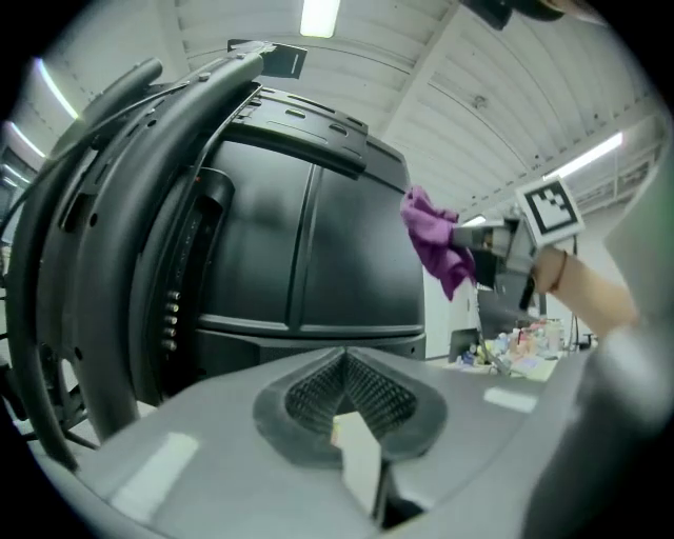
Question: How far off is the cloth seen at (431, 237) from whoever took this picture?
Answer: Around 0.20 m.

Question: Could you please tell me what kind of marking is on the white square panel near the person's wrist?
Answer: A black-and-white square fiducial marker

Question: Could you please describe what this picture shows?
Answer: A fisheye view from a gripper shows the back of a large black screen-like device on a mount, with a person's arm and a second gripper holding a purple cloth in a bright indoor workspace.

